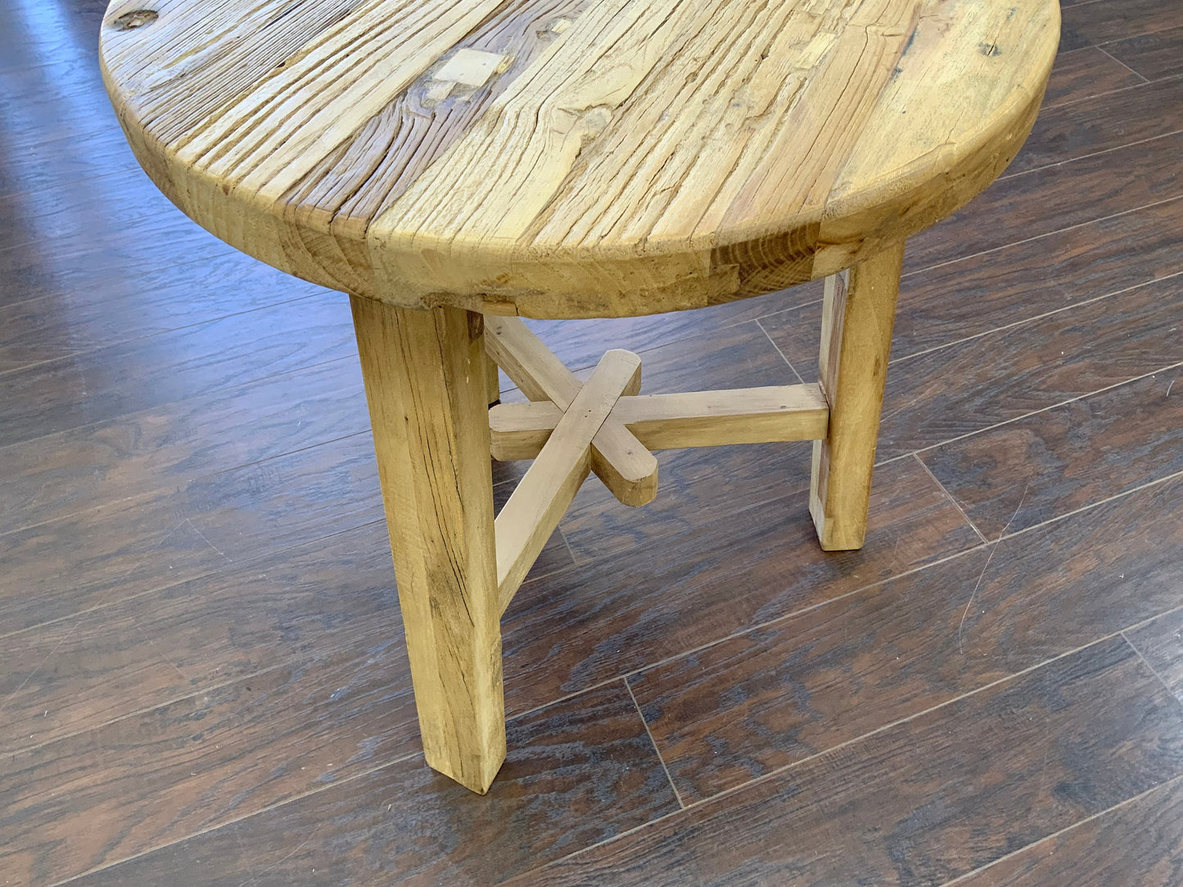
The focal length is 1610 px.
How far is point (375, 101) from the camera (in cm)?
109.0
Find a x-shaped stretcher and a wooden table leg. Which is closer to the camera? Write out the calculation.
X-shaped stretcher: pixel (611, 434), depth ≈ 147.3 cm
Wooden table leg: pixel (440, 524), depth ≈ 121.0 cm
Compare the depths: 121.0 < 147.3
Closer: wooden table leg
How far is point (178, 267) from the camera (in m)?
1.955
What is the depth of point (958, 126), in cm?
105.5
